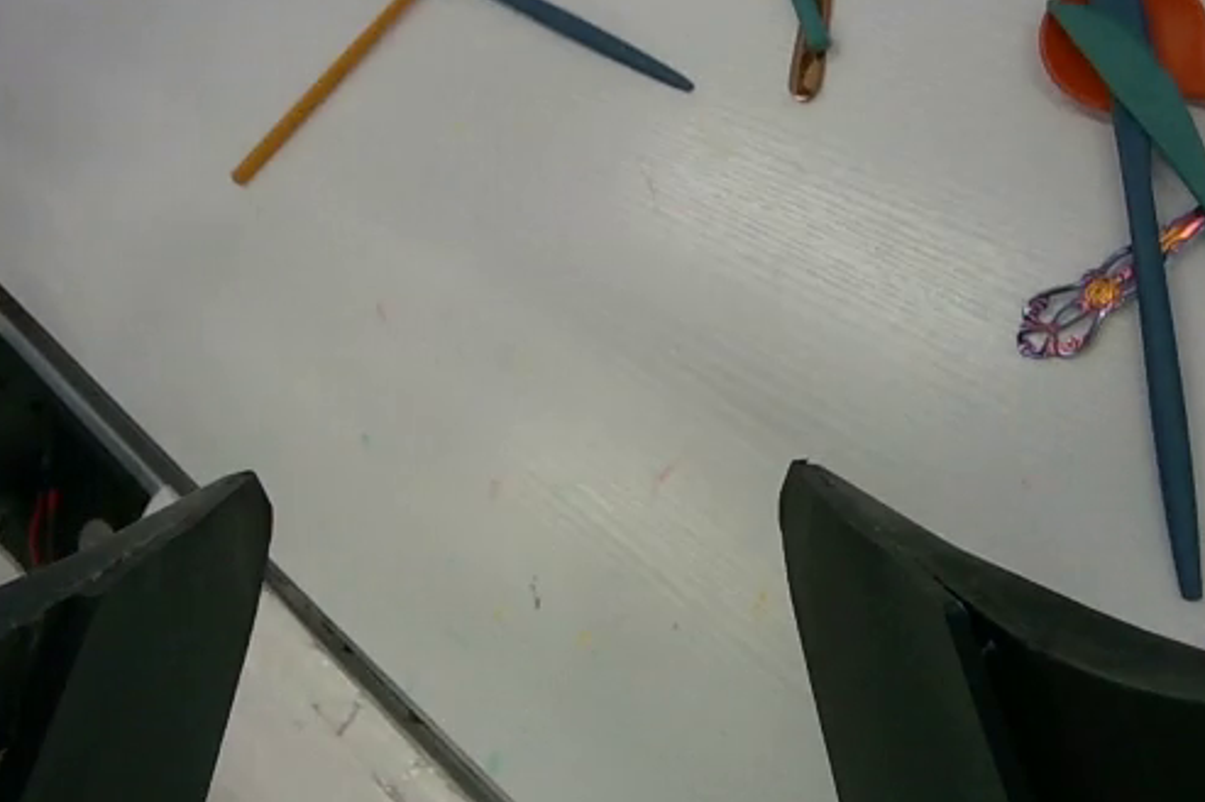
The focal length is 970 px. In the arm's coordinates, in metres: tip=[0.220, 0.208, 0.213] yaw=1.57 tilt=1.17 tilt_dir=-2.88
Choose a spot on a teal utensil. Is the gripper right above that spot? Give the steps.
Teal utensil: pixel (1120, 57)
Spot straight below the gripper: (857, 535)
Offset right in the picture ≈ 0.092 m
Offset up in the picture ≈ 0.129 m
Picture right, in the arm's axes = (cos(yaw), sin(yaw)) = (cos(1.57), sin(1.57)) = (0.001, 1.000)
Picture up, in the arm's axes = (-sin(yaw), cos(yaw)) = (-1.000, 0.001)
Move = offset right * picture right + offset up * picture up = 0.092 * (0.001, 1.000) + 0.129 * (-1.000, 0.001) = (-0.129, 0.092) m
New position = tip + move = (0.220, 0.208) + (-0.129, 0.092) = (0.091, 0.300) m
Length of the move = sqrt((-0.129)^2 + 0.092^2) = 0.158 m
Lined up (within 0.02 m)? 0.158 >= 0.02, so no
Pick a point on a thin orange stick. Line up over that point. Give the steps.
Thin orange stick: pixel (402, 1)
Spot straight below the gripper: (857, 535)
Offset right in the picture ≈ -0.183 m
Offset up in the picture ≈ 0.247 m
Picture right, in the arm's axes = (cos(yaw), sin(yaw)) = (cos(1.57), sin(1.57)) = (0.001, 1.000)
Picture up, in the arm's axes = (-sin(yaw), cos(yaw)) = (-1.000, 0.001)
Move = offset right * picture right + offset up * picture up = -0.183 * (0.001, 1.000) + 0.247 * (-1.000, 0.001) = (-0.247, -0.183) m
New position = tip + move = (0.220, 0.208) + (-0.247, -0.183) = (-0.027, 0.025) m
Length of the move = sqrt((-0.247)^2 + (-0.183)^2) = 0.307 m
Lined up before moving (within 0.02 m)? 0.307 >= 0.02, so no
